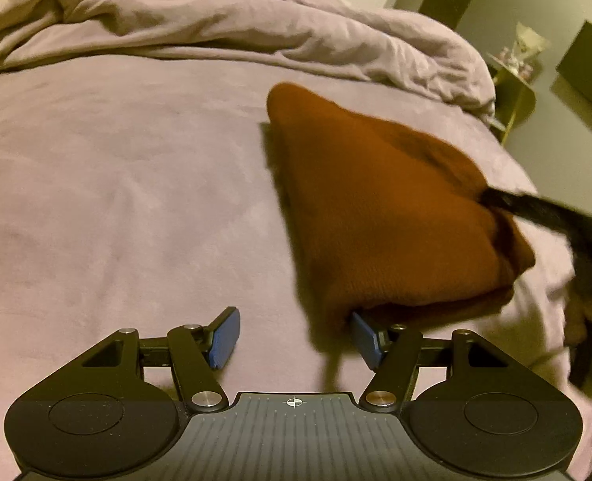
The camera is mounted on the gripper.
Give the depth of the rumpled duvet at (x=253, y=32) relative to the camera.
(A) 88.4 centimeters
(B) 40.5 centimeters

B

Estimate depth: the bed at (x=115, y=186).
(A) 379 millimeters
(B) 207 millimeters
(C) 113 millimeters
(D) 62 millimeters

B

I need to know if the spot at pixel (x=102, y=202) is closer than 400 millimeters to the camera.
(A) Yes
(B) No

A

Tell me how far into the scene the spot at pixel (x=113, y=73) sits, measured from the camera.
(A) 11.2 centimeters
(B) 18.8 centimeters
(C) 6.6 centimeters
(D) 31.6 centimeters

D

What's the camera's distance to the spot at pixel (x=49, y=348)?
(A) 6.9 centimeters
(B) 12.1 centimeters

B

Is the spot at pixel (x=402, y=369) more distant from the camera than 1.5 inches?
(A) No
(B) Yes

B

